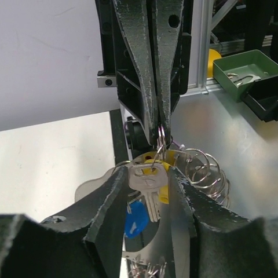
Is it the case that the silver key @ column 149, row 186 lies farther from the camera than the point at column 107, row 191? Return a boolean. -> True
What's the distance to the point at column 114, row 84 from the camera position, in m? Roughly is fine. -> 0.22 m.
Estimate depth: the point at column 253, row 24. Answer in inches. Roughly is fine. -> 74 in.
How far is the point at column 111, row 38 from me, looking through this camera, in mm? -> 210 mm.
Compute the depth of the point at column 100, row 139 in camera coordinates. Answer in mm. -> 741 mm.
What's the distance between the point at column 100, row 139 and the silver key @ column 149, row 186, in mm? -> 591 mm.
